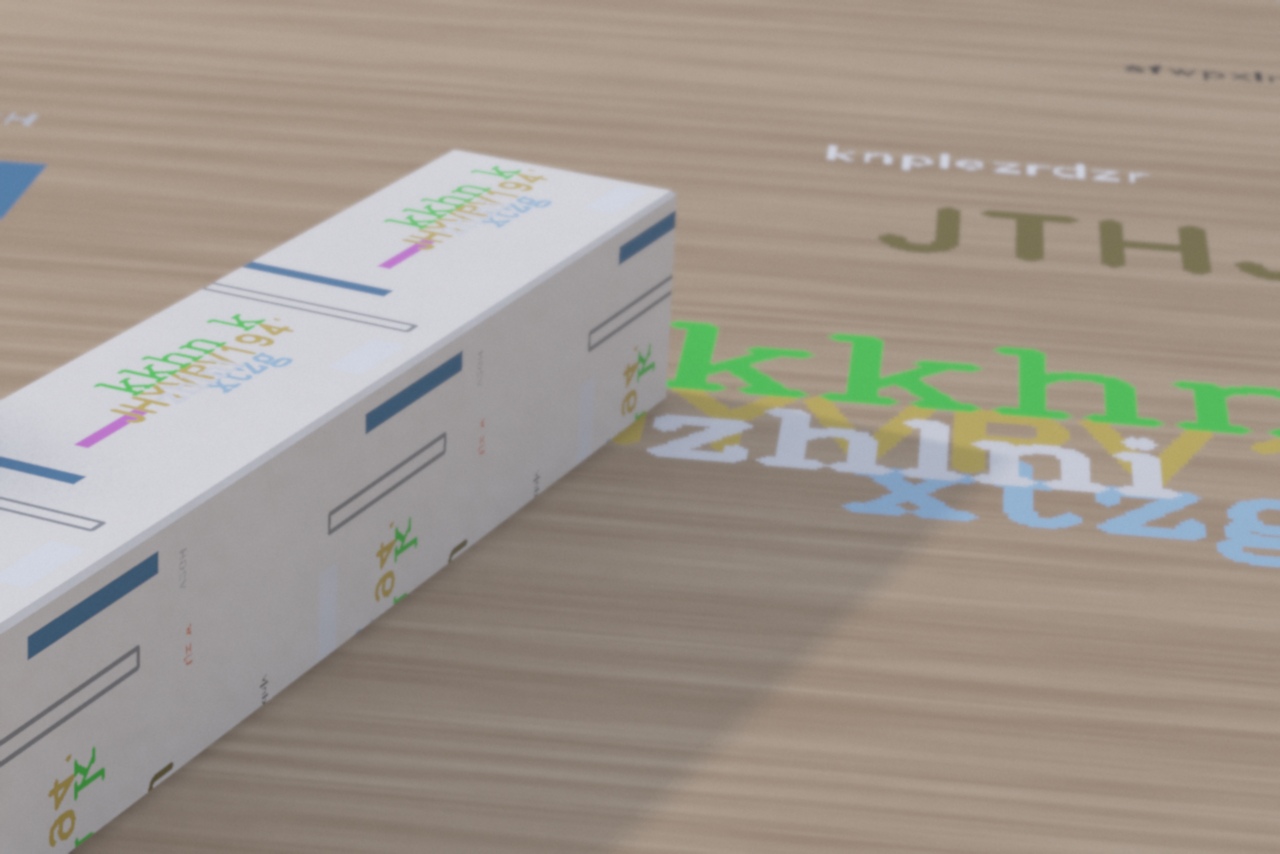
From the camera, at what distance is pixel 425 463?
52.3 centimetres

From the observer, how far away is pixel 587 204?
58.2cm

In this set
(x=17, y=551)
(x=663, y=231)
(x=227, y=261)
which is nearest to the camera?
(x=17, y=551)

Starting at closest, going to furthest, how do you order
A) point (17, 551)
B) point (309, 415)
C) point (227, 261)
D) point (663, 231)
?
point (17, 551), point (309, 415), point (663, 231), point (227, 261)

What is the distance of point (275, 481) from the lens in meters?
0.48

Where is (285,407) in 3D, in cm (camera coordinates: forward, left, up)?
(49.4, 4.9, 0.3)

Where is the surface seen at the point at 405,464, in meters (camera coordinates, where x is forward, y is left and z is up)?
(0.517, 0.034, -0.005)

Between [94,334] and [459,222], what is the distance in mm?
85

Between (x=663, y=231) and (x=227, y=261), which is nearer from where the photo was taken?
(x=663, y=231)

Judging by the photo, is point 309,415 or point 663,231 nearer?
point 309,415

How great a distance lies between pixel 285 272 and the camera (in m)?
0.55

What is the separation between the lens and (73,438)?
0.48 meters

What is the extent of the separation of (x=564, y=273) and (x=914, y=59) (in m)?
0.27

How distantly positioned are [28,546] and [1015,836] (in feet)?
0.43

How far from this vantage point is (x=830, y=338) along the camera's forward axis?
637 millimetres

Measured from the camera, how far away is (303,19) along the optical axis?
2.671ft

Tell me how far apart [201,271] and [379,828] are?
21.4 centimetres

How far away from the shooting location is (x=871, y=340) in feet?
2.09

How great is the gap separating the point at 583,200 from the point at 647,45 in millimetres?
230

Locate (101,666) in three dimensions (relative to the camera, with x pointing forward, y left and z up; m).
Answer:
(0.448, 0.067, -0.030)

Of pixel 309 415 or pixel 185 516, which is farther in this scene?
pixel 309 415

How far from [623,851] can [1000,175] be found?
0.990ft

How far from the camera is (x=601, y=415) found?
0.58 m
